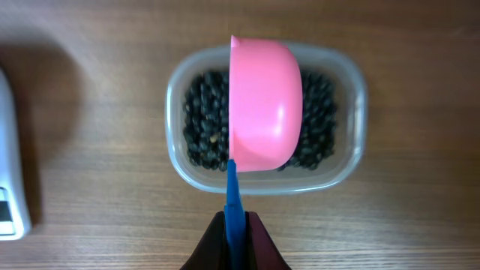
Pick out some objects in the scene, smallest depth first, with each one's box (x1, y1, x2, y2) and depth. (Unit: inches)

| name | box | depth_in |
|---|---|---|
| clear plastic container | [165, 42, 367, 195] | 8.0 |
| black bean | [204, 72, 216, 86] | 8.1 |
| black bean | [192, 96, 201, 110] | 8.2 |
| black bean | [212, 86, 222, 98] | 8.2 |
| black bean | [221, 95, 229, 110] | 8.2 |
| black bean | [201, 120, 214, 132] | 8.3 |
| black bean | [188, 142, 200, 153] | 8.3 |
| black bean | [221, 71, 230, 84] | 8.4 |
| black bean | [199, 139, 209, 152] | 8.4 |
| black bean | [219, 160, 227, 172] | 8.6 |

